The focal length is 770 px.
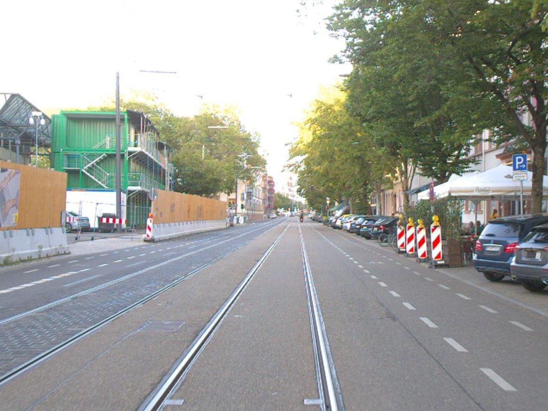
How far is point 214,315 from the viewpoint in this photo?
11679 mm

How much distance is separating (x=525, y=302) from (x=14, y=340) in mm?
9015

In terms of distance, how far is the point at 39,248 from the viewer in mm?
26831

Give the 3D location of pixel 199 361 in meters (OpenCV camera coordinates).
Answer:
(-0.78, 1.57, 8.14)

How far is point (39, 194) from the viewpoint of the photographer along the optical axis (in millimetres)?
27033

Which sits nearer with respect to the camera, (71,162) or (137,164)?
(71,162)

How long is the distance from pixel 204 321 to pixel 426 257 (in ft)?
53.4

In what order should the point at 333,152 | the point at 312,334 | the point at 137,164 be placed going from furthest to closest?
1. the point at 137,164
2. the point at 333,152
3. the point at 312,334

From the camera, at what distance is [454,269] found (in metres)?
21.8

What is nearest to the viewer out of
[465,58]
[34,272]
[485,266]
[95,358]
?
[95,358]

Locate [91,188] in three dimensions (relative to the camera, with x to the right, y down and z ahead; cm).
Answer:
(-1366, -120, 5836)

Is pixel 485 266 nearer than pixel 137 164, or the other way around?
pixel 485 266

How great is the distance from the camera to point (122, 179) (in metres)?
60.9

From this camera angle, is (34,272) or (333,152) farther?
(333,152)

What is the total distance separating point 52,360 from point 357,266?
15438 mm

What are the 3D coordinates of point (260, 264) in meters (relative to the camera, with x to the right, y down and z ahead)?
(-0.42, 1.74, 23.57)

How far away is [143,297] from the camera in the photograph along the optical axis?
1440 centimetres

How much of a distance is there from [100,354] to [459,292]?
922 centimetres

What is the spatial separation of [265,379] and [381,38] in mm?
13754

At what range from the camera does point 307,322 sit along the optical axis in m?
10.9

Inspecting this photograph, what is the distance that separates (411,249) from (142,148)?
33723 mm

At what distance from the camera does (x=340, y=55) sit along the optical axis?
34673mm

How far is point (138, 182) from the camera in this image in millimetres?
58546
